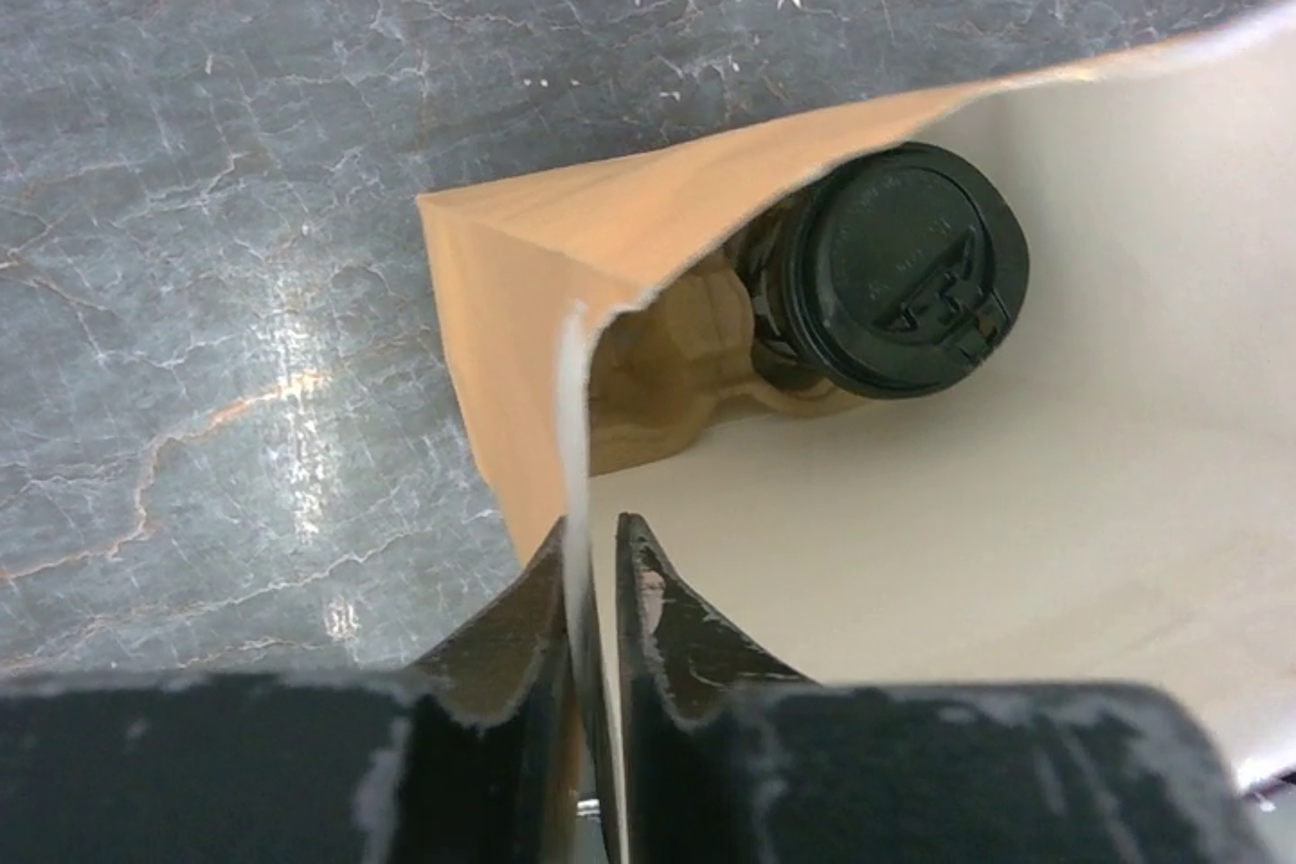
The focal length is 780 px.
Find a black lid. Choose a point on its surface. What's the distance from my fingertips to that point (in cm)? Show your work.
Where the fingertips would meet: pixel (599, 532), depth: about 14.9 cm
Black lid: pixel (908, 256), depth: about 26.1 cm
Ahead = object depth - fingertip depth = 26.1 - 14.9 = 11.2 cm
Right of the fingertips: about 10.2 cm
Down from the fingertips: about -7.8 cm
Straight-line distance = sqrt(ahead^2 + right^2 + down^2) = sqrt(11.2^2 + 10.2^2 + (-7.8)^2) = 17.0 cm
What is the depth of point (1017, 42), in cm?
38.7
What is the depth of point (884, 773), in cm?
3.1
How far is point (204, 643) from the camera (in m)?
0.36
